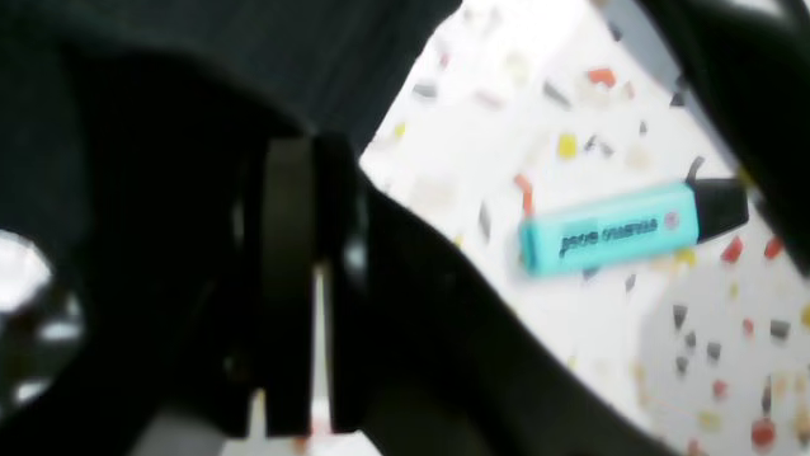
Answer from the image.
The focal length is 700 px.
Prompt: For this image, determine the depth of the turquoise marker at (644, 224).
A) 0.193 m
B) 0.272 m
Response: B) 0.272 m

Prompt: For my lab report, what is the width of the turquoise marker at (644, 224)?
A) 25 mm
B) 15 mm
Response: A) 25 mm

